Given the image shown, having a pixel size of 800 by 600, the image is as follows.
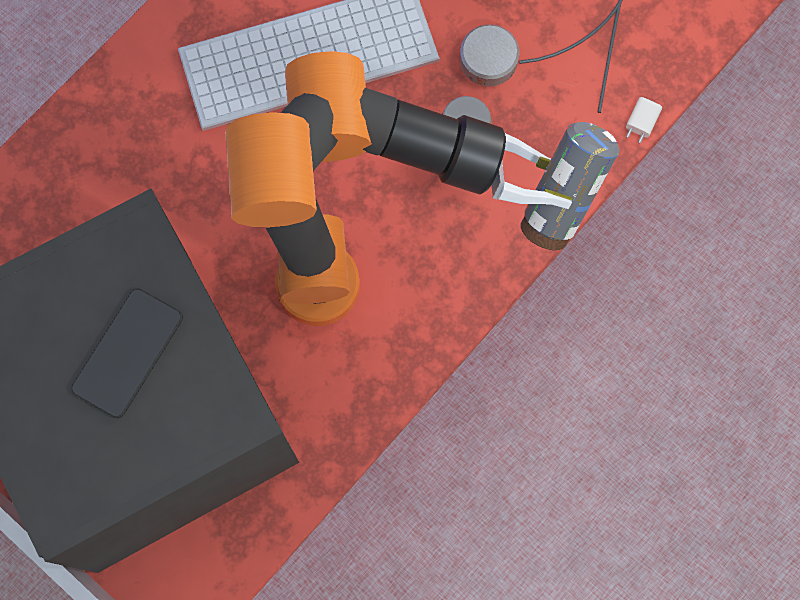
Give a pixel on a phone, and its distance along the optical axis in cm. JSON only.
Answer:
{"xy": [127, 353], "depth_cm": 161.8}

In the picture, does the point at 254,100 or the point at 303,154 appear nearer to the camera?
the point at 303,154

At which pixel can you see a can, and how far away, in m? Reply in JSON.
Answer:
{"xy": [489, 55], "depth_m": 1.987}

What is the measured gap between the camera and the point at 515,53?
1.988 m

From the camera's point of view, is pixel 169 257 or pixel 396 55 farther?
pixel 396 55

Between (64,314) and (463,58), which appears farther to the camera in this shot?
(463,58)

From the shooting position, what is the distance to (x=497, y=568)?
263.3 cm

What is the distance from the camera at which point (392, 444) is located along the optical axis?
2.689 m

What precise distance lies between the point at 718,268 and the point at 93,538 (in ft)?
5.169

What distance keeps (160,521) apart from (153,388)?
0.208m

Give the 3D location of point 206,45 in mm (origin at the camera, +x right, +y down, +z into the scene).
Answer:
(-281, -369, 2009)

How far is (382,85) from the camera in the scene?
6.606 feet

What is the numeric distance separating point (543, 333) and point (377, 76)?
89.2cm

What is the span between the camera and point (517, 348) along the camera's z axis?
2.734 metres

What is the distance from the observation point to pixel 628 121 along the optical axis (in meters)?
1.983

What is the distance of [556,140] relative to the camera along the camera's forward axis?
6.542 ft

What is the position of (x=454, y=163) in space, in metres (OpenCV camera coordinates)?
(0.061, -0.152, 1.543)

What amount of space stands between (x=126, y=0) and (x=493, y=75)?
1206 millimetres

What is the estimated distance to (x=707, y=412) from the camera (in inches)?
106.47
